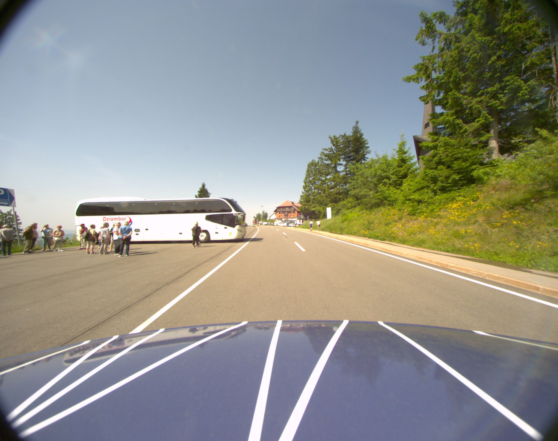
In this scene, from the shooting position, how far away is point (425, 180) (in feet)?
49.5

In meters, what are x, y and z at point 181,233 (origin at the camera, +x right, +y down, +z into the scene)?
(-7.31, 0.82, 14.48)

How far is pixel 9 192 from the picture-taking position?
13394 millimetres

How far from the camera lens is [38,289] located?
5318 mm

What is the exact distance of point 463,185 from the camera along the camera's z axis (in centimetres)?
1224

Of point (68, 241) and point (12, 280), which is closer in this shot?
point (12, 280)

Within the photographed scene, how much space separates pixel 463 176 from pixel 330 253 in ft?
35.8

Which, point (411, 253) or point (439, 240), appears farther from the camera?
point (439, 240)

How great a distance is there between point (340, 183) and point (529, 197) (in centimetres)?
3767

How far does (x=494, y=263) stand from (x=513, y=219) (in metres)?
2.94

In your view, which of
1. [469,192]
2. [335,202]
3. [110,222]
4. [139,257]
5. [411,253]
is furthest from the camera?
[335,202]

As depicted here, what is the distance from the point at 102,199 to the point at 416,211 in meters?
23.7

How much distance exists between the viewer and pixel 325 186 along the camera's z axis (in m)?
46.4

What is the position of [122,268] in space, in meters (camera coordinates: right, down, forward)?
(-6.03, 1.75, 7.51)

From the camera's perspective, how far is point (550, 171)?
7.67 m

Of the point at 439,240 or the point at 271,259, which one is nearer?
the point at 271,259

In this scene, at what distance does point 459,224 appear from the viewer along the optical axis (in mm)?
10189

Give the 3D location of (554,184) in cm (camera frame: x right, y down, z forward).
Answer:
(1065, -147, 761)

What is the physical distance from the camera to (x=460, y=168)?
1153 centimetres

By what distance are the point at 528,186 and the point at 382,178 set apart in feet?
45.8

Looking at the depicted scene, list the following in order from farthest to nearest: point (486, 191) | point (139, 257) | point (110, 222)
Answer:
point (110, 222)
point (486, 191)
point (139, 257)

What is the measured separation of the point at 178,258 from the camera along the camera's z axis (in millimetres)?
9448

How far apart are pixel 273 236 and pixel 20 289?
54.0ft
